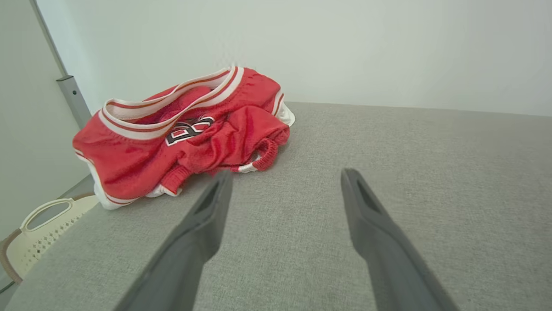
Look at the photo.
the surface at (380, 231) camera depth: 7.9 cm
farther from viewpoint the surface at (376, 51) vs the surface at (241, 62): the surface at (241, 62)
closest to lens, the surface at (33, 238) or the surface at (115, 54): the surface at (33, 238)
